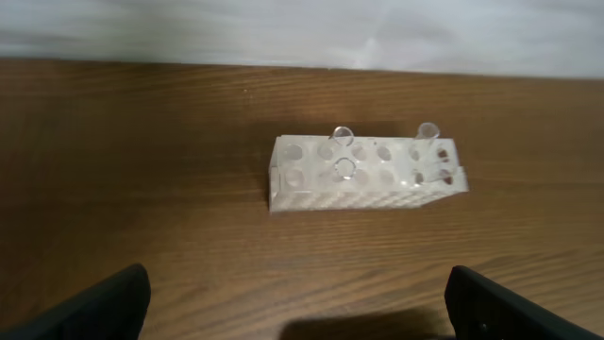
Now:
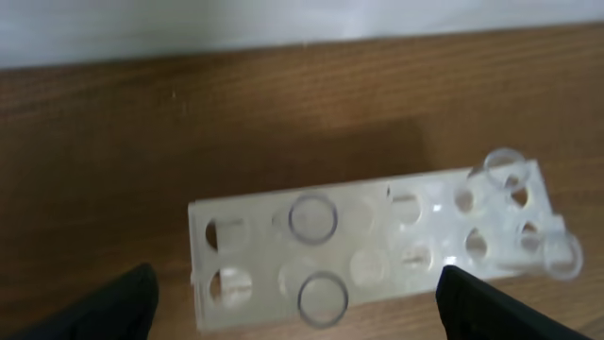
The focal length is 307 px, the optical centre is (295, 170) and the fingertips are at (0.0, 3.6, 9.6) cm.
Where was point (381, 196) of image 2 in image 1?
[371, 145]
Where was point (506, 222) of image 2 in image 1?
[435, 167]
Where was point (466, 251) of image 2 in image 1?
[414, 181]
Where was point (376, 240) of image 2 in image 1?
[368, 166]
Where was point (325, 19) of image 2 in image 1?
[344, 54]
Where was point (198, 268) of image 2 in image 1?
[281, 166]
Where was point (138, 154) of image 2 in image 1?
[221, 122]
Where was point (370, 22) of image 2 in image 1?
[372, 59]
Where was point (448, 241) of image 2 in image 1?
[405, 173]
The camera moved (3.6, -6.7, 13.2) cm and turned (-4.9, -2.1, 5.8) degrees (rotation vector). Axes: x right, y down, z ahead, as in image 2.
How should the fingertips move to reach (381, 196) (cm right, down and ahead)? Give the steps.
Match in image 1: (371, 145)
Lens distortion: small
Without the rotation = (371, 145) rotated by (4.9, 2.1, -5.8) degrees = (380, 110)
Parallax in y = 110 - 196 = -86 px
Pixels from centre = 110 - 170 = -60 px
Depth = (focal length * move down - pixels from centre * move ahead) / parallax = (307 * (-6.7) - (-60) * 13.2) / (-86) = (-2056.9 - (-792)) / (-86) = -1264.9 / (-86) = 14.7 cm
Right of the camera = (x - centre x) * depth / focal length = (381 - 295) * 14.7 / 307 = 4.1 cm
Down from the camera = (y - centre y) * depth / focal length = (196 - 170) * 14.7 / 307 = 1.2 cm
From the fingertips = (right, down, depth) - fingertips = (4.1, 1.2, 14.7) - (0.0, 3.6, 9.6) = (4.1, -2.4, 5.1) cm
Would the fingertips close on that exact spot? no
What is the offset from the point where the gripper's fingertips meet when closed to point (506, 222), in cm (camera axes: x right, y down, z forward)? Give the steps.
Match in image 1: (435, 167)
Lens distortion: small
Without the rotation = (435, 167) rotated by (4.9, 2.1, -5.8) degrees = (447, 125)
Parallax in y = 125 - 222 = -97 px
Pixels from centre = 125 - 170 = -45 px
Depth = (focal length * move down - pixels from centre * move ahead) / parallax = (307 * (-6.7) - (-45) * 13.2) / (-97) = (-2056.9 - (-594)) / (-97) = -1462.9 / (-97) = 15.1 cm
Right of the camera ~ 10.5 cm
Down from the camera ~ 2.6 cm
From the fingertips = (right, down, depth) - fingertips = (10.5, 2.6, 15.1) - (0.0, 3.6, 9.6) = (10.5, -1.0, 5.5) cm
Would the fingertips close on that exact spot? no
